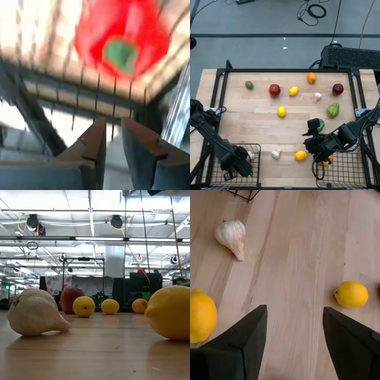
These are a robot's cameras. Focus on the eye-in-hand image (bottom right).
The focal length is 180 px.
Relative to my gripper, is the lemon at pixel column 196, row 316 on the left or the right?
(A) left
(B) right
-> (A) left
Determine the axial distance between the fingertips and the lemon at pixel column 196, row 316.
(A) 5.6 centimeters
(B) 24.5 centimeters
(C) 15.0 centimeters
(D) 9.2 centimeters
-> (D) 9.2 centimeters
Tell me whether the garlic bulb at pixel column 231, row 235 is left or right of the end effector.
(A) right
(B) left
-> (B) left
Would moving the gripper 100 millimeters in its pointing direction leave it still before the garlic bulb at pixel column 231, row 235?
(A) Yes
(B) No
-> (A) Yes
